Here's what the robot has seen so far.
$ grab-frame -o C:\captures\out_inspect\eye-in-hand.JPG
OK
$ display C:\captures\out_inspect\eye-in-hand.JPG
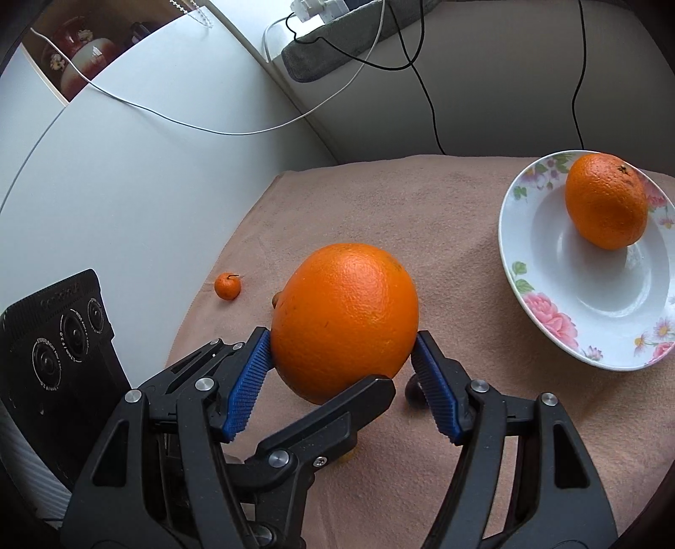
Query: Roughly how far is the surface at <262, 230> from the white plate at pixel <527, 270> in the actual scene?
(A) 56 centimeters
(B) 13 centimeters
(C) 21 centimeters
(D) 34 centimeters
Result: (D) 34 centimeters
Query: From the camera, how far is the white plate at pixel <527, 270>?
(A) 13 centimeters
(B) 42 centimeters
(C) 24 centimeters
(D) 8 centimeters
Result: (A) 13 centimeters
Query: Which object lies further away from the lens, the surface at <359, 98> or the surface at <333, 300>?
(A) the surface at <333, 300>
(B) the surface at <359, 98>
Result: (B) the surface at <359, 98>
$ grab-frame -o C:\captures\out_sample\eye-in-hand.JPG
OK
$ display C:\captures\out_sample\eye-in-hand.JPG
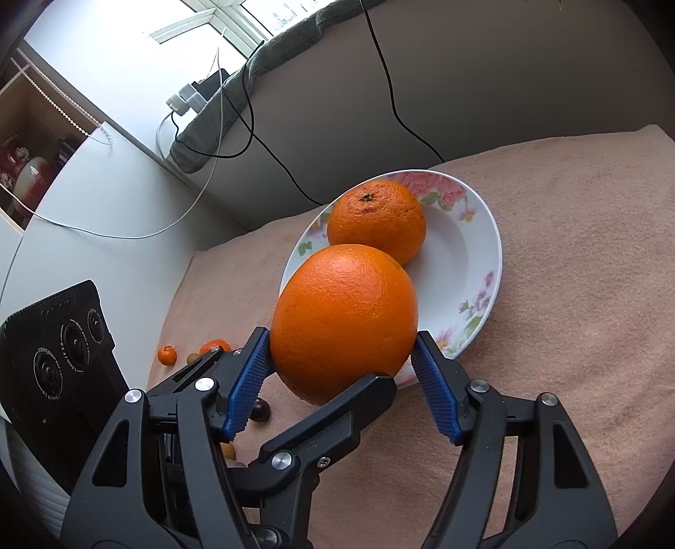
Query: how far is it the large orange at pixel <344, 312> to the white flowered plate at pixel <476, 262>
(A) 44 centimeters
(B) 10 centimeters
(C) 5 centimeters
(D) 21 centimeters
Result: (B) 10 centimeters
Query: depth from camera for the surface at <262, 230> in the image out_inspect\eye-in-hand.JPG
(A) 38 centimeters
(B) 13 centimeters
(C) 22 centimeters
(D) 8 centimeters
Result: (A) 38 centimeters
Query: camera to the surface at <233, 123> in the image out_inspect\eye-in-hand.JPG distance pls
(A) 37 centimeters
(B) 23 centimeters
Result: (A) 37 centimeters
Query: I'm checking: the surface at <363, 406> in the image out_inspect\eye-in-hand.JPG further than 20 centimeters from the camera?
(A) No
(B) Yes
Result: (A) No
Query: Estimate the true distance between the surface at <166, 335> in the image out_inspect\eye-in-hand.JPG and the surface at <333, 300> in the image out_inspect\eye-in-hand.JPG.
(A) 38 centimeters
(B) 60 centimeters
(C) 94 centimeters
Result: (A) 38 centimeters
